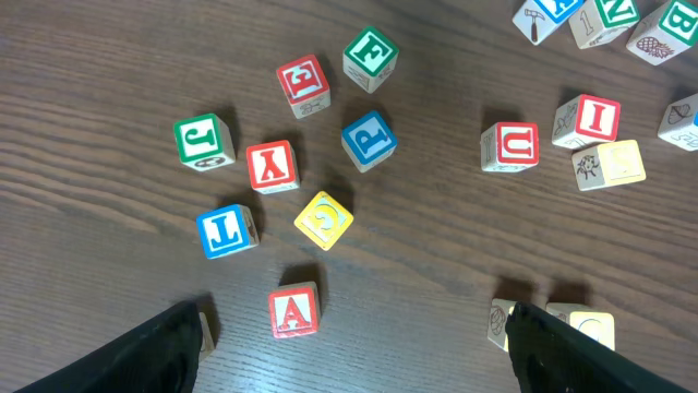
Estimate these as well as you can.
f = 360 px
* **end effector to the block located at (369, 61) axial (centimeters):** 19.9
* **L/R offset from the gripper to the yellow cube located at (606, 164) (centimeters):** right 18.1
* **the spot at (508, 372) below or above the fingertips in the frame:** below
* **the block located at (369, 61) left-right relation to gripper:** right
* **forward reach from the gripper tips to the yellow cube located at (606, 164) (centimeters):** 16.3
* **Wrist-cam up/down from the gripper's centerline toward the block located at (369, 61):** up
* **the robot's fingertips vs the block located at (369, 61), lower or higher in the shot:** lower
